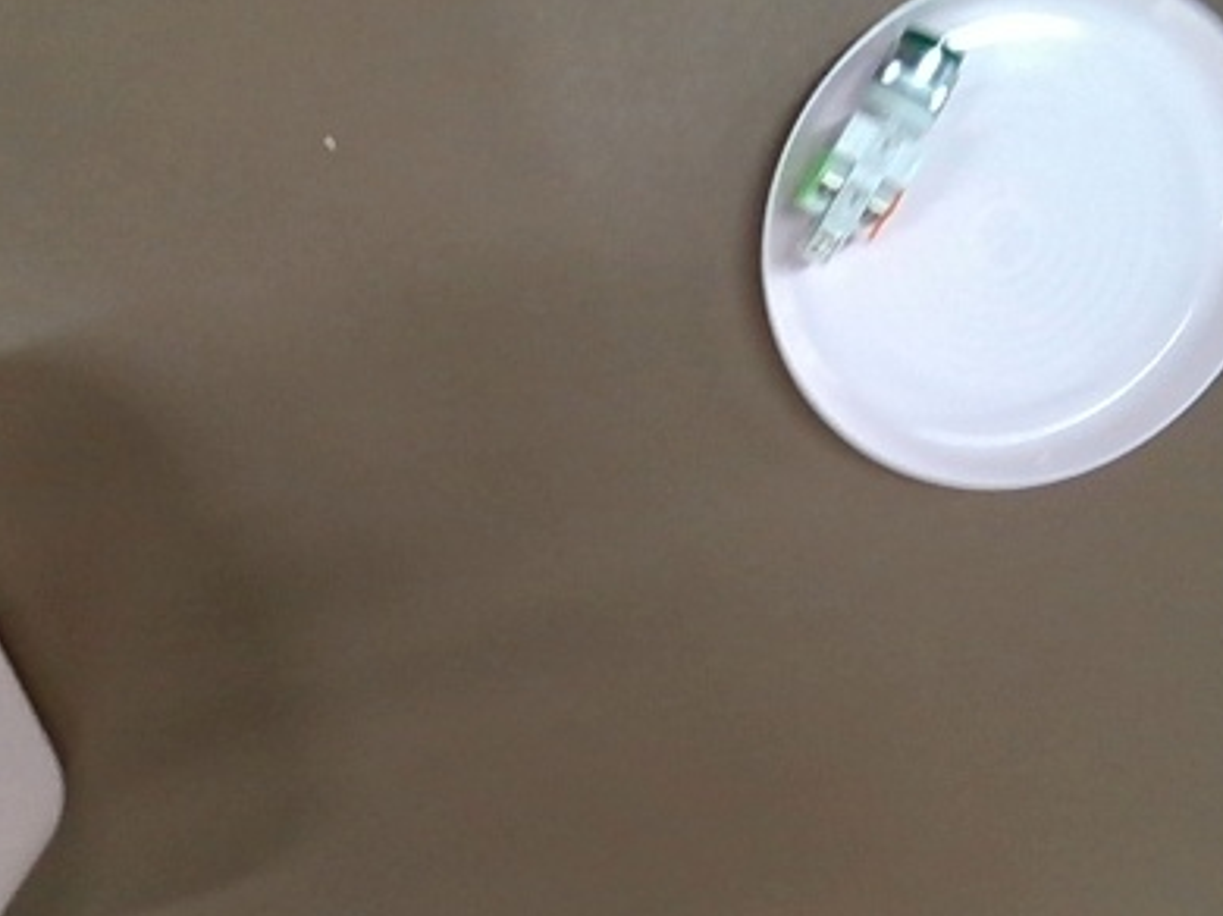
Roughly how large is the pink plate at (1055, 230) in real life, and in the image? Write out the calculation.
Actual span ≈ 18.6 cm
Edges: (831, 68), (1215, 376)
Span in pixels = √((1215 - 831)² + (376 - 68)²) = 492 px
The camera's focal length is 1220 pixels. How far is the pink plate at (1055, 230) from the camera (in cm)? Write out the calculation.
Depth = focal length · actual span / span in pixels = 1220 · 18.6 / 492 = 46.1 cm
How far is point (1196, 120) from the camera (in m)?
0.434
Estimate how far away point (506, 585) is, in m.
0.513
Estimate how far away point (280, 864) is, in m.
0.565
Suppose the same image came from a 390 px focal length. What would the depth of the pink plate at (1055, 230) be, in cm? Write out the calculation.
Depth = focal length · actual span / span in pixels = 390 · 18.6 / 492 = 14.7 cm
